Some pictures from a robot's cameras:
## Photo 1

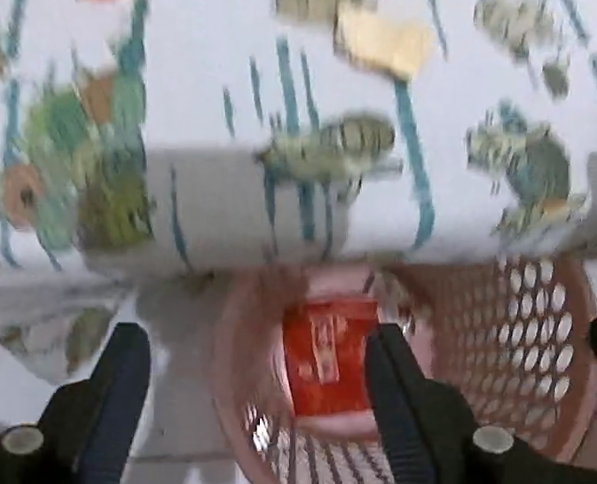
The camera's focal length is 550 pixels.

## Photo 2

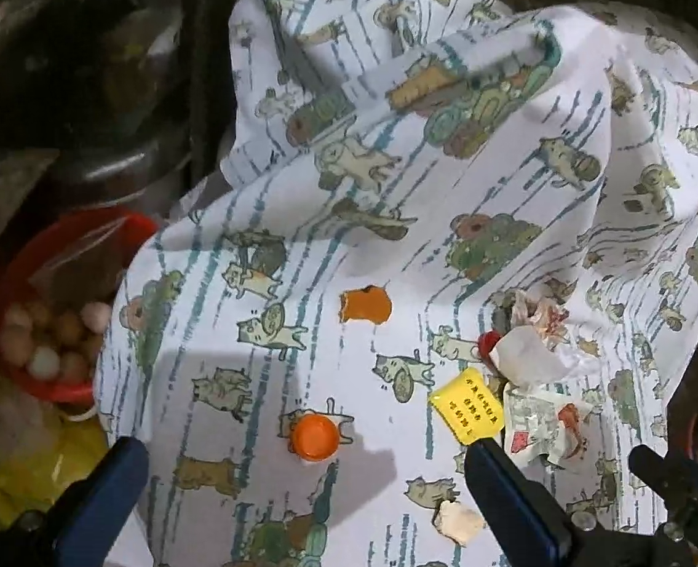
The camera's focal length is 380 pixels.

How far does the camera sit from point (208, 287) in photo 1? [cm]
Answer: Roughly 51.0 cm.
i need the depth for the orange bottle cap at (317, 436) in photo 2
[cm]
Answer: 22.5 cm.
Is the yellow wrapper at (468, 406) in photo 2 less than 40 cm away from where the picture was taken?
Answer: yes
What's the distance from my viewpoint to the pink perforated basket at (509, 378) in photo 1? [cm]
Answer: 39.7 cm from the camera.
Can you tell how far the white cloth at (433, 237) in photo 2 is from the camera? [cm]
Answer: I'd say 26.2 cm.
